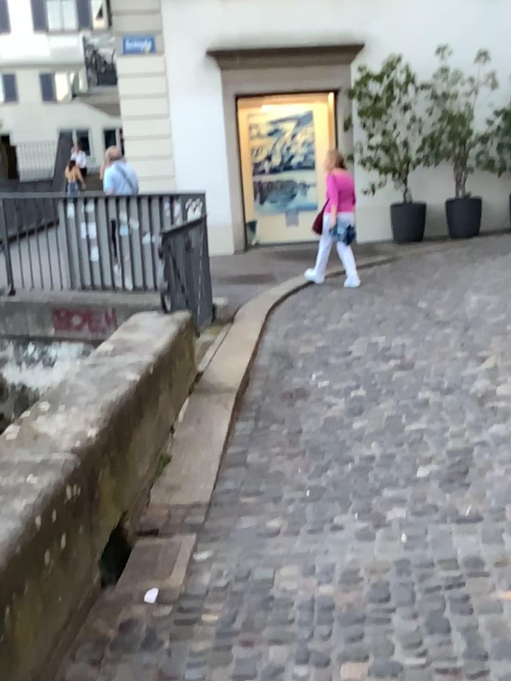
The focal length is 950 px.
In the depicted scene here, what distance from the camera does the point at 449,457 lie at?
193 inches

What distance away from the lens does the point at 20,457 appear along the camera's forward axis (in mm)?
3512

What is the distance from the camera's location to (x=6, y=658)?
261 centimetres

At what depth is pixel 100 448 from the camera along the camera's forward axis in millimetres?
3965

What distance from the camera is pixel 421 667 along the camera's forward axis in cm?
289

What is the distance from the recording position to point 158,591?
3.69 metres

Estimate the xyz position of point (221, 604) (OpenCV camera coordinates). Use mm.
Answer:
(-130, 995, 3509)

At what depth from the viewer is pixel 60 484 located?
3.29 meters

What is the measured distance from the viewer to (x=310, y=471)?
4938 mm

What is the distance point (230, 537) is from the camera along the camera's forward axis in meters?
4.17
